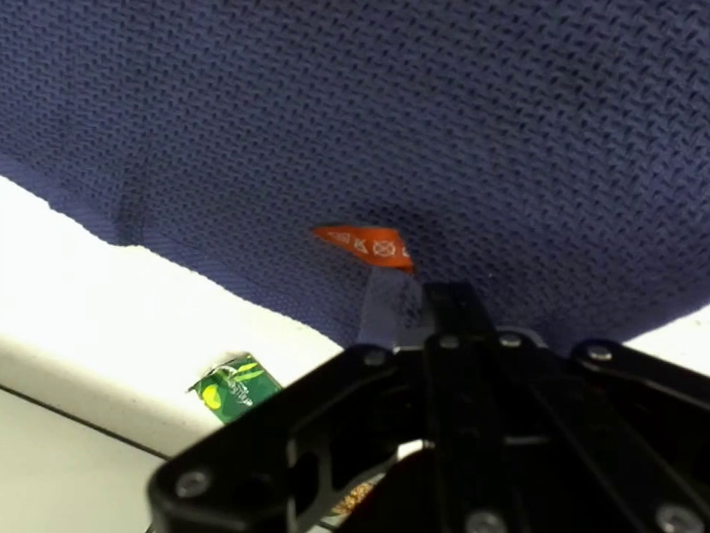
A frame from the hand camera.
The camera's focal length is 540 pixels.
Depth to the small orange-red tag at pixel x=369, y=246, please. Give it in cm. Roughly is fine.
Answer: 21 centimetres
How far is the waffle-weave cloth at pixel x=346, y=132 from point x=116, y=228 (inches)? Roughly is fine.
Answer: 5 inches
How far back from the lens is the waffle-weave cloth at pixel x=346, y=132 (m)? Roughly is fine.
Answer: 0.20 metres
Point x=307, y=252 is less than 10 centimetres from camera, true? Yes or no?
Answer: no
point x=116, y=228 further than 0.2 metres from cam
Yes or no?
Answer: yes
